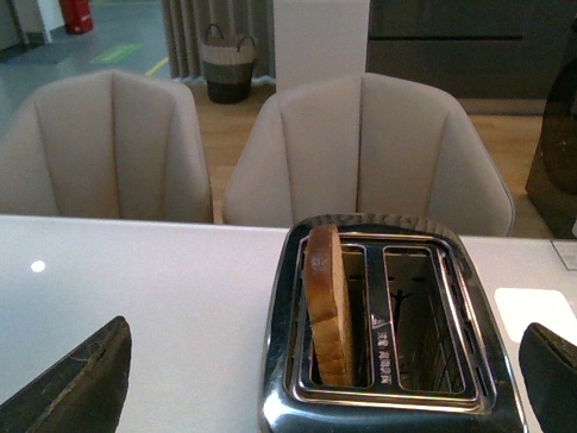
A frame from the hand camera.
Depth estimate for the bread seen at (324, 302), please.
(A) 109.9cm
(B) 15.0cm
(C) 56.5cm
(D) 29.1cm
(D)
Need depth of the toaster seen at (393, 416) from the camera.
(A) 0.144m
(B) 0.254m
(B)
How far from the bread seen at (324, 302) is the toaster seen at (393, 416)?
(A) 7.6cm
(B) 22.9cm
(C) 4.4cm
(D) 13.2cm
(A)
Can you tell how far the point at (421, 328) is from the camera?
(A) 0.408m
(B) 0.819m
(A)
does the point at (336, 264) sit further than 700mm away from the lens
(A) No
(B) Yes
(A)
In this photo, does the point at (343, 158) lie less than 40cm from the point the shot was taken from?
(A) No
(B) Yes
(A)
